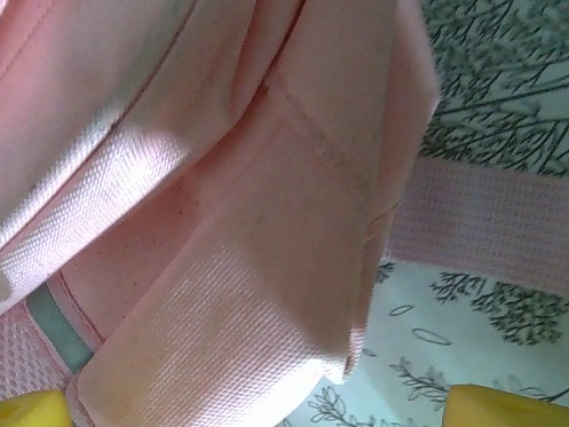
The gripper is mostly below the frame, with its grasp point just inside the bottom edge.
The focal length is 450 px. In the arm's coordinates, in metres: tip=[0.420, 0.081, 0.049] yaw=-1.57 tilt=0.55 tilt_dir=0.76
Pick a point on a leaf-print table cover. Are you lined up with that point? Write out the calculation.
Leaf-print table cover: pixel (521, 34)
Going straight down, the gripper lands at: (267, 400)
Error right in the picture ~ 0.052 m
Error up in the picture ~ 0.081 m
Picture right, in the arm's axes = (cos(yaw), sin(yaw)) = (cos(-1.57), sin(-1.57)) = (0.001, -1.000)
Picture up, in the arm's axes = (-sin(yaw), cos(yaw)) = (1.000, 0.001)
Move = error right * picture right + error up * picture up = 0.052 * (0.001, -1.000) + 0.081 * (1.000, 0.001) = (0.081, -0.052) m
Goal = tip + move = (0.420, 0.081) + (0.081, -0.052) = (0.501, 0.029) m
Distance to move = sqrt(0.081**2 + (-0.052)**2) = 0.096 m
Lined up (within 0.02 m)? 0.096 >= 0.02, so no
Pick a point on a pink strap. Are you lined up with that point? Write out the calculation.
Pink strap: pixel (537, 231)
Going straight down, the gripper lands at: (267, 400)
Error right in the picture ~ 0.055 m
Error up in the picture ~ 0.036 m
Picture right, in the arm's axes = (cos(yaw), sin(yaw)) = (cos(-1.57), sin(-1.57)) = (0.001, -1.000)
Picture up, in the arm's axes = (-sin(yaw), cos(yaw)) = (1.000, 0.001)
Move = error right * picture right + error up * picture up = 0.055 * (0.001, -1.000) + 0.036 * (1.000, 0.001) = (0.036, -0.055) m
Goal = tip + move = (0.420, 0.081) + (0.036, -0.055) = (0.456, 0.026) m
Distance to move = sqrt(0.036**2 + (-0.055)**2) = 0.066 m
Lined up (within 0.02 m)? 0.066 >= 0.02, so no
